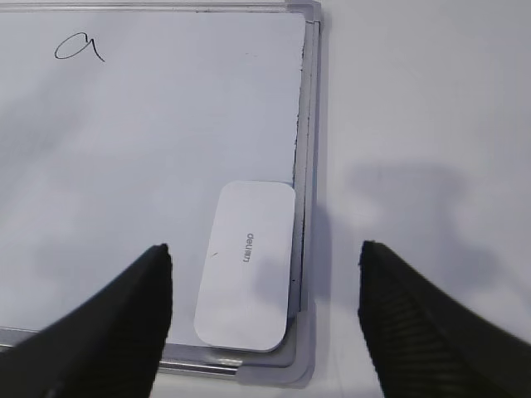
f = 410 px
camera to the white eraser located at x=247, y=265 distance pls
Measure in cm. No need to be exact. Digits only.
29
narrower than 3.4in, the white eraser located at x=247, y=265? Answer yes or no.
Yes.
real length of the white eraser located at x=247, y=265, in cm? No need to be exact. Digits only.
13
